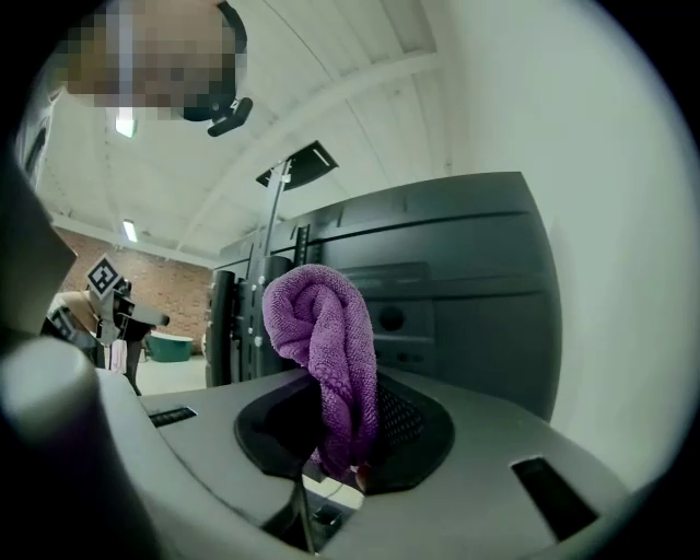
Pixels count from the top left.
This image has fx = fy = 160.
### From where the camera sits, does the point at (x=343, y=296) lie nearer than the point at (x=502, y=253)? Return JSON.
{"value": true}

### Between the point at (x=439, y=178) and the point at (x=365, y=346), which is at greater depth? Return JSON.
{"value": "point at (x=439, y=178)"}

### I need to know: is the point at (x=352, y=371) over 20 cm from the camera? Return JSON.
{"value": false}

